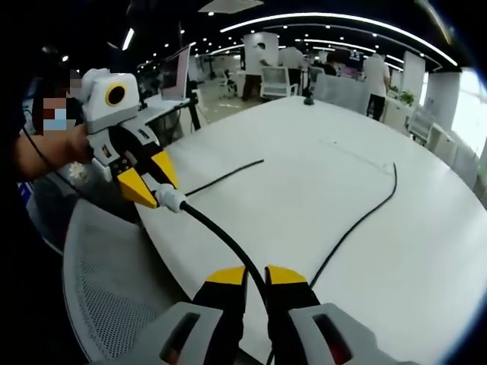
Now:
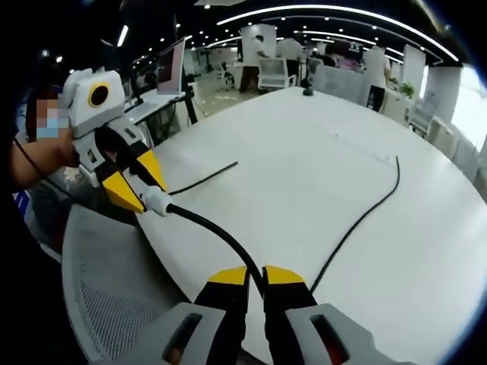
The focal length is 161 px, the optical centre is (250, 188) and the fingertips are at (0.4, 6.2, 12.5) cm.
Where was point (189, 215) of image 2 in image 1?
[196, 214]
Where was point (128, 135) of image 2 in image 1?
[142, 136]
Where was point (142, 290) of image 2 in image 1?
[143, 289]
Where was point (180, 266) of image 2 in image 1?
[182, 265]
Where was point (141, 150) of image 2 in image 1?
[155, 150]
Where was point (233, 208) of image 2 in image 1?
[237, 211]
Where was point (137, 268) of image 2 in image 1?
[138, 267]
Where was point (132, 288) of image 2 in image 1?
[134, 287]
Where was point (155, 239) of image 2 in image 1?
[158, 238]
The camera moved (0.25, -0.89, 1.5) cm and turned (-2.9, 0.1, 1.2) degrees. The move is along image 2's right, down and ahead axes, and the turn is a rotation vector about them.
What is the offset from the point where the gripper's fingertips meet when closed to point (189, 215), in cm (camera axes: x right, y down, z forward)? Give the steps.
In image 1: (196, 214)
Lens distortion: too large to triangulate
Estimated depth ~ 11.2 cm
Right of the camera ~ -4.5 cm
Down from the camera ~ 2.0 cm
Offset = (right, down, depth) - fingertips = (-4.5, 2.0, 11.2) - (0.4, 6.2, 12.5) = (-4.9, -4.2, -1.3) cm
Would the fingertips close on that exact spot? no
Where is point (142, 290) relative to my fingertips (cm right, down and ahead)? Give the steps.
In image 1: (143, 289)
Lens distortion: too large to triangulate
Estimated depth ~ 18.0 cm
Right of the camera ~ -17.6 cm
Down from the camera ~ 16.8 cm
Offset = (right, down, depth) - fingertips = (-17.6, 16.8, 18.0) - (0.4, 6.2, 12.5) = (-18.0, 10.6, 5.5) cm
Would the fingertips close on that exact spot? no
